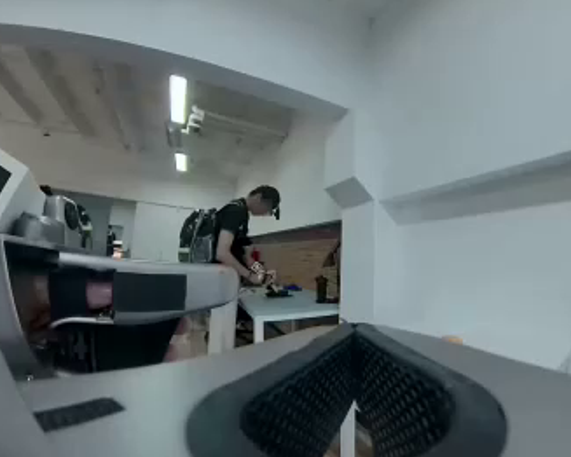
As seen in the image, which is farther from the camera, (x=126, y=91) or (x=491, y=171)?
(x=126, y=91)

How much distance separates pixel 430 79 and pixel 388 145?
470 millimetres

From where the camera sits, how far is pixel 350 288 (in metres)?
1.73

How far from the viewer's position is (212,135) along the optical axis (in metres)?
4.27

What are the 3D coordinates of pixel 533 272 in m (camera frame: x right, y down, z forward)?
(0.968, 0.221, 0.762)

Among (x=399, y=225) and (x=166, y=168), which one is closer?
(x=399, y=225)

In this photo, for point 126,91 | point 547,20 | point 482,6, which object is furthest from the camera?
point 126,91

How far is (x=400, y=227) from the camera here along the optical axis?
1.54 metres

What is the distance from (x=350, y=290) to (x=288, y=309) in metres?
0.46

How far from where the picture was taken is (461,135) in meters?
0.95

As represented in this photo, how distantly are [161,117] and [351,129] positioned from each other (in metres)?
3.46

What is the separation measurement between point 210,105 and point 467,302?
3.75 m

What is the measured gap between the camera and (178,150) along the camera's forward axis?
469.3cm

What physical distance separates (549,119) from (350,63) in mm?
1418

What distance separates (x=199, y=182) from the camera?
5.98 metres

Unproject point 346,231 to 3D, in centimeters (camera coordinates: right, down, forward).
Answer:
(42.2, 2.3, 182.6)

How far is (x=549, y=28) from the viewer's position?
49.8 centimetres

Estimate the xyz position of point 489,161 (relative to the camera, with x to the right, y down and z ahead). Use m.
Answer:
(0.814, -0.261, 0.828)

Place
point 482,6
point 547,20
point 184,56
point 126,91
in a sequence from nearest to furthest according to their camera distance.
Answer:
point 547,20 → point 482,6 → point 184,56 → point 126,91

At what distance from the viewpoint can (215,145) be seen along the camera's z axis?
473.2 cm

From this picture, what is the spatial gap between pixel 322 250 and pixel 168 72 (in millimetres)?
1950

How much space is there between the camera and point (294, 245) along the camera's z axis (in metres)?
3.27
